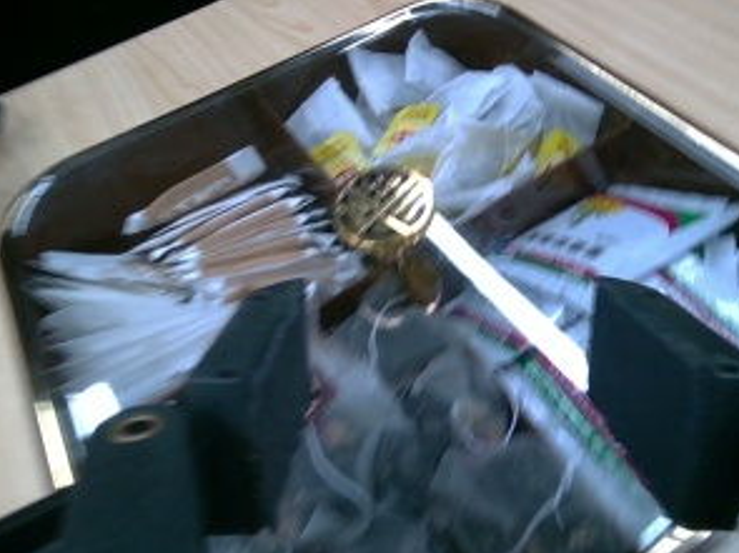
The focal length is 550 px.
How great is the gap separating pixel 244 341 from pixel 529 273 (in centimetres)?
14.5

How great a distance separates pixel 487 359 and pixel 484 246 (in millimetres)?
60

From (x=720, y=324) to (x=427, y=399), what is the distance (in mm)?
98

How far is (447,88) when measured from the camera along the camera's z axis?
0.840 ft

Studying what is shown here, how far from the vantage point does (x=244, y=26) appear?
0.406m

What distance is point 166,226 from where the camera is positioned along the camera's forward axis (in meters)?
0.244

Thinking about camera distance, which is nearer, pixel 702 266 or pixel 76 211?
pixel 702 266

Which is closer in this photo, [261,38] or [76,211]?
[76,211]

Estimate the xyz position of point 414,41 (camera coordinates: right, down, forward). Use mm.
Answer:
(24, -124, 285)

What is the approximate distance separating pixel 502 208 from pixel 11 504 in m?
0.229

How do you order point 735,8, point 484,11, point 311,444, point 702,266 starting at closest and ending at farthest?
point 311,444 < point 702,266 < point 484,11 < point 735,8

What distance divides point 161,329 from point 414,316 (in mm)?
89

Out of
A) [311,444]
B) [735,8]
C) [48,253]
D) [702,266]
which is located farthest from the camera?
[735,8]

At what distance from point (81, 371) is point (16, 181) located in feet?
0.676

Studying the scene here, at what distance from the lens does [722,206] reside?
0.642 ft

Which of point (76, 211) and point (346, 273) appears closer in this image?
point (346, 273)

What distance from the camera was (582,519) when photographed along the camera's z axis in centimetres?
14.0

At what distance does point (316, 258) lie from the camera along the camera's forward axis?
0.679 feet

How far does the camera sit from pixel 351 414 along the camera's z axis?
6.37 inches

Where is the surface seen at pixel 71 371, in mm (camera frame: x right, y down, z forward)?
(-102, 33, 193)

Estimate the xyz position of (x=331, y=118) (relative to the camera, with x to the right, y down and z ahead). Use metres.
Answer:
(-0.018, -0.076, 0.263)

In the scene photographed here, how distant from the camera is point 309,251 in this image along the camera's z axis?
0.700ft

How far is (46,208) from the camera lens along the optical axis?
0.236 metres
